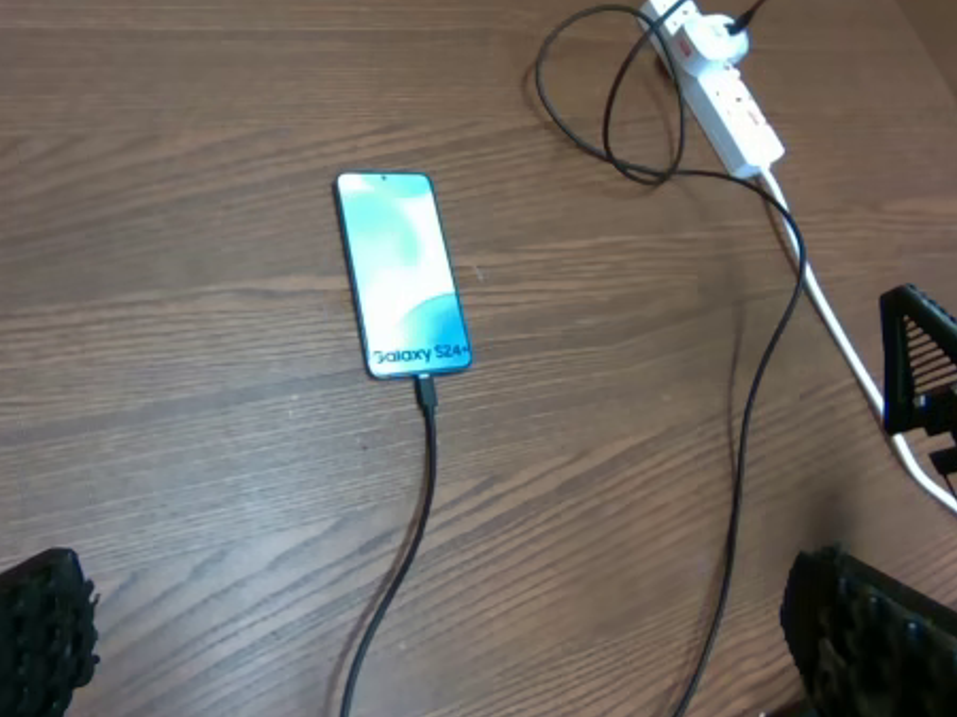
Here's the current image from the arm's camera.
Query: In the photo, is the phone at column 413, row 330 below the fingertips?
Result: no
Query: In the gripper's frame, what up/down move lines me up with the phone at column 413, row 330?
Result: 12.9 centimeters down
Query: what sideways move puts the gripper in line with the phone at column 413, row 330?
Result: 0.9 centimeters left
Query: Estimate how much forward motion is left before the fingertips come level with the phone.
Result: approx. 36.1 centimeters
